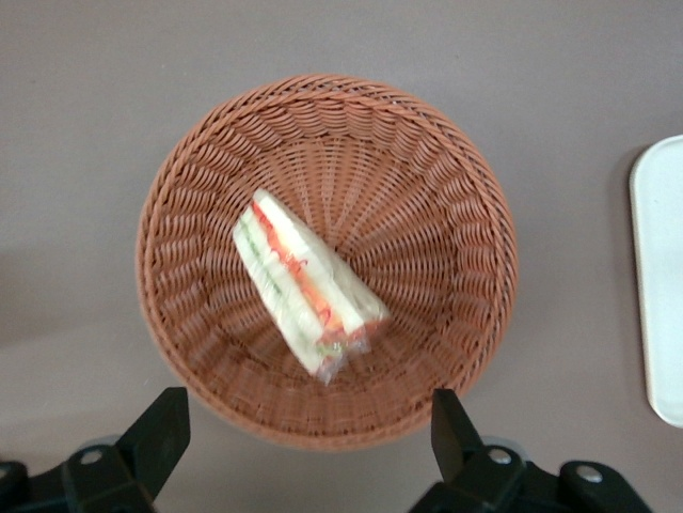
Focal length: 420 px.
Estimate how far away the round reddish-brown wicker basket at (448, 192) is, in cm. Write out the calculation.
Real size: about 29.0 cm
Edges: (196, 393), (458, 130)
Size in pixels = sqrt((458 - 196)^2 + (393 - 130)^2) = 371 px
Distance = focal length * real size / size in pixels = 420 * 29.0 / 371 = 32.8 cm
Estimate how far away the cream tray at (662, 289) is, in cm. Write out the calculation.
Real size: about 24.3 cm
Edges: (655, 143), (655, 413)
Size in pixels = 413 - 143 = 270 px
Distance = focal length * real size / size in pixels = 420 * 24.3 / 270 = 37.8 cm
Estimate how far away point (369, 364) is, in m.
0.375
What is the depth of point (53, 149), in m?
0.356
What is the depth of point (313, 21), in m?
0.335
